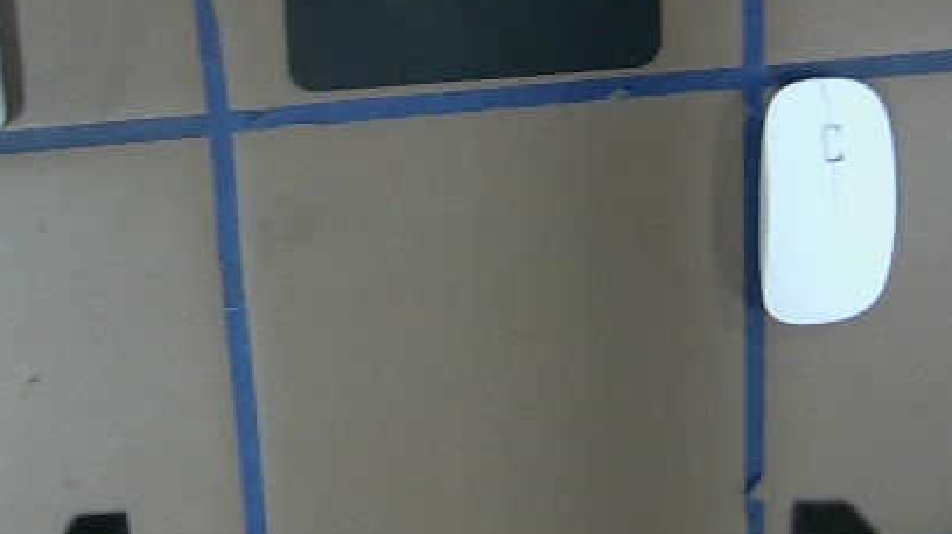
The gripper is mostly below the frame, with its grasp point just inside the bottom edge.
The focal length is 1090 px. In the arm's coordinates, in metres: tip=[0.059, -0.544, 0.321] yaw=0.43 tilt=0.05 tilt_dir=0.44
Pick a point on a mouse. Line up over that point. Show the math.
Mouse: pixel (824, 199)
Going straight down, the gripper lands at: (362, 189)
Gap right in the picture ≈ 0.207 m
Gap up in the picture ≈ -0.009 m
Picture right, in the arm's axes = (cos(yaw), sin(yaw)) = (cos(0.43), sin(0.43)) = (0.909, 0.417)
Picture up, in the arm's axes = (-sin(yaw), cos(yaw)) = (-0.417, 0.909)
Move = gap right × picture right + gap up × picture up = 0.207 × (0.909, 0.417) + (-0.009) × (-0.417, 0.909) = (0.192, 0.078) m
New position = tip + move = (0.059, -0.544) + (0.192, 0.078) = (0.251, -0.466) m
Length of the move = √(0.192² + 0.078²) = 0.207 m
Lined up before the move (within 0.02 m)? 0.207 ≥ 0.02, so no
